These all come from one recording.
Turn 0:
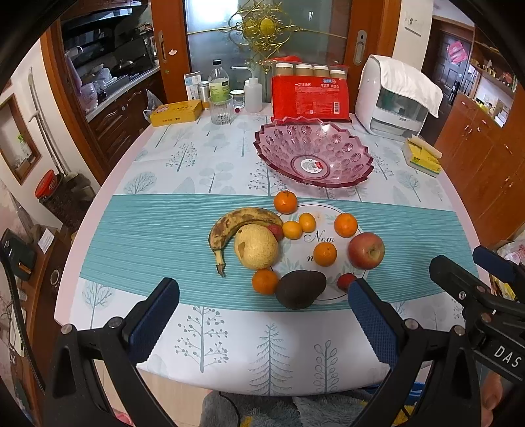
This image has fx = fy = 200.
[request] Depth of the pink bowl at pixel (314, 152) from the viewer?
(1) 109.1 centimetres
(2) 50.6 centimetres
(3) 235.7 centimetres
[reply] (2) 50.6 centimetres
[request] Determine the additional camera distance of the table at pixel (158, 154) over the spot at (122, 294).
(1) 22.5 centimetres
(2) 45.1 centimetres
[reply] (1) 22.5 centimetres
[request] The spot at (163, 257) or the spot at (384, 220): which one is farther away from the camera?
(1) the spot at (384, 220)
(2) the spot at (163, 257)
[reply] (1) the spot at (384, 220)
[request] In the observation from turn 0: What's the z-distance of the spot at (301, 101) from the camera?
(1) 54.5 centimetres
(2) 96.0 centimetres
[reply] (1) 54.5 centimetres
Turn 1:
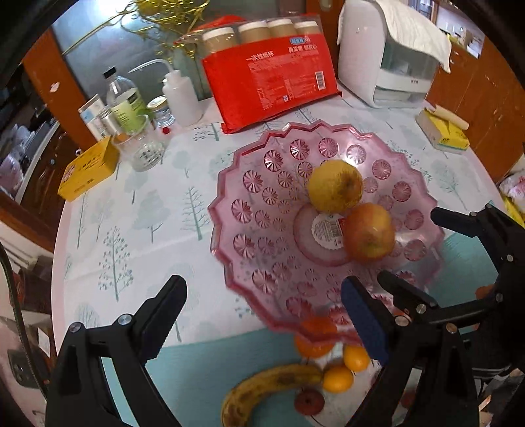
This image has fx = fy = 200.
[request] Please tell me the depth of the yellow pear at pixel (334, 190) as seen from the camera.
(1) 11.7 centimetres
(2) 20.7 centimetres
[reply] (2) 20.7 centimetres
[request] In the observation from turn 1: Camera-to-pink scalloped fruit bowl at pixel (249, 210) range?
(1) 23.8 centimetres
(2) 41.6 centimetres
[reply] (1) 23.8 centimetres
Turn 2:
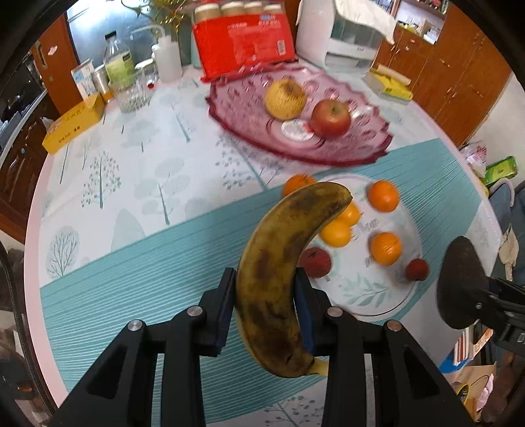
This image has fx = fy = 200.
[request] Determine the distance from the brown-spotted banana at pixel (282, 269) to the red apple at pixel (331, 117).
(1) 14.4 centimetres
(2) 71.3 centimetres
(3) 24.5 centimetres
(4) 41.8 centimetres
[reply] (3) 24.5 centimetres
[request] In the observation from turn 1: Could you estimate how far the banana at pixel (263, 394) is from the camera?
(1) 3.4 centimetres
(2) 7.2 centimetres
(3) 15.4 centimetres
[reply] (3) 15.4 centimetres
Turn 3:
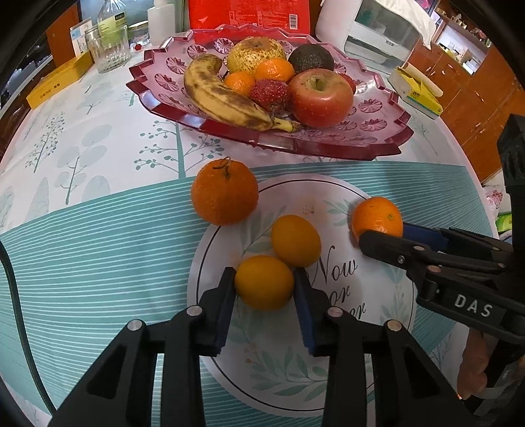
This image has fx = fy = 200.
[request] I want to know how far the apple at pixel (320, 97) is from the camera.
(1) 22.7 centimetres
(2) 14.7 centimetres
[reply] (2) 14.7 centimetres
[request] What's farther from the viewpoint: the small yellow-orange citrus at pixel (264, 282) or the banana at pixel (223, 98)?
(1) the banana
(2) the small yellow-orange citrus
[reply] (1) the banana
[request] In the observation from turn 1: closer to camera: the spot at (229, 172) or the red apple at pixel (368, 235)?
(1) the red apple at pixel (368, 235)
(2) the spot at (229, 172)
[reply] (1) the red apple at pixel (368, 235)
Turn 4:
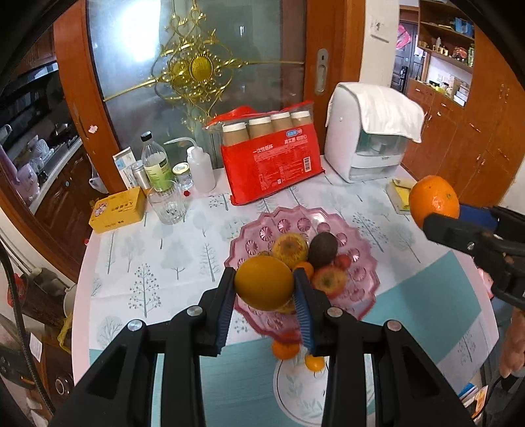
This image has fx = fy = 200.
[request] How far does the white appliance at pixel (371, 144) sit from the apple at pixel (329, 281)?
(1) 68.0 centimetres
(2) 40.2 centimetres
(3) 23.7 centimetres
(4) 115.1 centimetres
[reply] (2) 40.2 centimetres
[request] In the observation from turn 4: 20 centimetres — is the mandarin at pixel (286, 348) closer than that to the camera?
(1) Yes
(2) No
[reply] (2) No
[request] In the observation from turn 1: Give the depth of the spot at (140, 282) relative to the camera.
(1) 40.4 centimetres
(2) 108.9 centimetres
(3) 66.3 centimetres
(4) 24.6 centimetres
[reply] (4) 24.6 centimetres
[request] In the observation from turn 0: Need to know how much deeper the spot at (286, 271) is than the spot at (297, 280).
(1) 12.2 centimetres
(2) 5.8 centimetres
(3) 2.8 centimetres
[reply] (2) 5.8 centimetres
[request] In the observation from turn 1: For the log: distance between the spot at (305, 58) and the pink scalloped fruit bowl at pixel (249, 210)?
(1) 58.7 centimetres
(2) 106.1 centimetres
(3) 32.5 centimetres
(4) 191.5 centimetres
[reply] (3) 32.5 centimetres
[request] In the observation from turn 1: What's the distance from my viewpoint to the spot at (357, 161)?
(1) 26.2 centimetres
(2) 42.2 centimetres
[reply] (1) 26.2 centimetres
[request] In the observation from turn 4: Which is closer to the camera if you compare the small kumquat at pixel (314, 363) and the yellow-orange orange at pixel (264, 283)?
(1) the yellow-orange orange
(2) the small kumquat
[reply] (1) the yellow-orange orange
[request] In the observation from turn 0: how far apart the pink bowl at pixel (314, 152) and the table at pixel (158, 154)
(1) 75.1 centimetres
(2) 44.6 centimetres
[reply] (2) 44.6 centimetres
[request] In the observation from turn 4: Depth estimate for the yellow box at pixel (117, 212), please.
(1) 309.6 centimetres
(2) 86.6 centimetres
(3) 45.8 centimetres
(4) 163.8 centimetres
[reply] (3) 45.8 centimetres
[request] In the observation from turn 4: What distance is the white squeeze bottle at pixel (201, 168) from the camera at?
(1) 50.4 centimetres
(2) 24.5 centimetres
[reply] (1) 50.4 centimetres
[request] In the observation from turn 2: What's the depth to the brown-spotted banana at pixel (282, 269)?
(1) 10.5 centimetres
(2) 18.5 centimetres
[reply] (1) 10.5 centimetres
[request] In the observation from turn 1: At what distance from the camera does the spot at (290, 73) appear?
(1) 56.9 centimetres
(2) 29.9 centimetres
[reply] (2) 29.9 centimetres
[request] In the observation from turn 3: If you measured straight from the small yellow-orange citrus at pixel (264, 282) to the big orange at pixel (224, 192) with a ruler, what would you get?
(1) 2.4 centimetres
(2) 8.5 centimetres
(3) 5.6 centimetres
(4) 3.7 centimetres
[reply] (3) 5.6 centimetres
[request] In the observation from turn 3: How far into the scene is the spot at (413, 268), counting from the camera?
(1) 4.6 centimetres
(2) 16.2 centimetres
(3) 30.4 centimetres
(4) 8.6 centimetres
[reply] (4) 8.6 centimetres
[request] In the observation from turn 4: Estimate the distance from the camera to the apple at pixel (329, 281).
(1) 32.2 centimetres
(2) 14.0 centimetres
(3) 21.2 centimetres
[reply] (1) 32.2 centimetres
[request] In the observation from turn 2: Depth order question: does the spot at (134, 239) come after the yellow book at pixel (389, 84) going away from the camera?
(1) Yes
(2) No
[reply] (2) No
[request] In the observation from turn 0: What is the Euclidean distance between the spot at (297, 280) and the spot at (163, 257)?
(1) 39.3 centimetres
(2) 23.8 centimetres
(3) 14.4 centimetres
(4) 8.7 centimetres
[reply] (2) 23.8 centimetres
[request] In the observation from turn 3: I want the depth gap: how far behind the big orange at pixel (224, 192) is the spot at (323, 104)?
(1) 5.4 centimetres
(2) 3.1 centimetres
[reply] (2) 3.1 centimetres
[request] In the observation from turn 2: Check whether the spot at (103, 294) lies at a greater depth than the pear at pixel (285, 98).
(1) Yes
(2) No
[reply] (2) No
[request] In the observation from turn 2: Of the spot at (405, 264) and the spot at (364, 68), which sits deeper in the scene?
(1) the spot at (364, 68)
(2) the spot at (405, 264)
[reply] (1) the spot at (364, 68)
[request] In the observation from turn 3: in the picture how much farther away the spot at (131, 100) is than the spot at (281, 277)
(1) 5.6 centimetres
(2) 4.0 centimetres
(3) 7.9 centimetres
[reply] (3) 7.9 centimetres
